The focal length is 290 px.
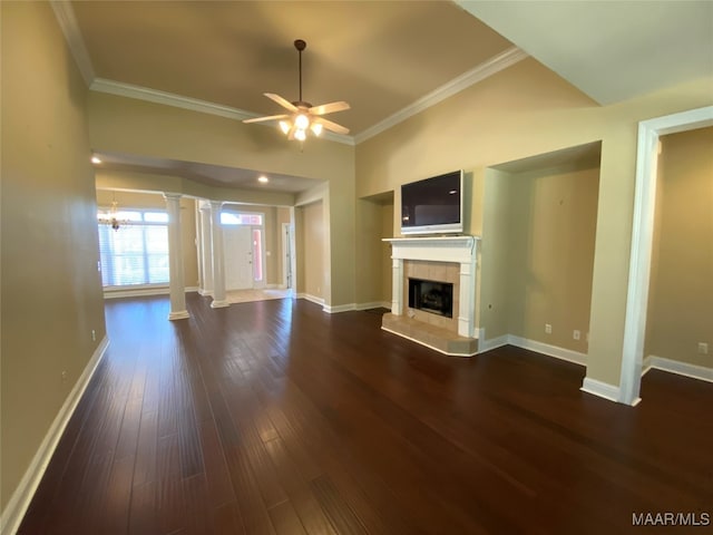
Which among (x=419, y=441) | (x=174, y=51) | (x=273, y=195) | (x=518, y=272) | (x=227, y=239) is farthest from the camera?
(x=227, y=239)

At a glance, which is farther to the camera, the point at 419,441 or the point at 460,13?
the point at 460,13

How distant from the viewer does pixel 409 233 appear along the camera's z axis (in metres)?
4.46

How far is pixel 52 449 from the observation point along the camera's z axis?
6.36 feet

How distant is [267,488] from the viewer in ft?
5.35

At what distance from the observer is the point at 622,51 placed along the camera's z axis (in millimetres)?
1780

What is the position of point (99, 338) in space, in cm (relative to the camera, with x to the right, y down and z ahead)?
(-326, 90, 364)

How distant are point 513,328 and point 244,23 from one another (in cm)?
467

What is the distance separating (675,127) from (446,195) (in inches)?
80.8

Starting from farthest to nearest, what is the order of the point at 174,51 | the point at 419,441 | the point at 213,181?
the point at 213,181 → the point at 174,51 → the point at 419,441

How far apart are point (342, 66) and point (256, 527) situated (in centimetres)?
413

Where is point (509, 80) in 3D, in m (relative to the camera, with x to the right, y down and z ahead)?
(1.72, -2.09, 3.22)

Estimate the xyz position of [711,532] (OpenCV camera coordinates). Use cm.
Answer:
(173, 129, 140)

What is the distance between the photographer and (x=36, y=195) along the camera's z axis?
1932mm

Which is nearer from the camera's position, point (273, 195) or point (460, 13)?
point (460, 13)

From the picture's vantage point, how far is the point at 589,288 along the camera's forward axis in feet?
10.7

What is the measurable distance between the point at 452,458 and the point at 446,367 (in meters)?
1.48

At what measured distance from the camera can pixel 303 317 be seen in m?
5.60

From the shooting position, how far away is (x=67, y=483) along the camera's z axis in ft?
5.49

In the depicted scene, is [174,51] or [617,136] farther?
[174,51]

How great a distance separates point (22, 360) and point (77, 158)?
238 cm

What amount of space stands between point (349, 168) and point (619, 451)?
214 inches

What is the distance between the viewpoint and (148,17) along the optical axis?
2.62 m
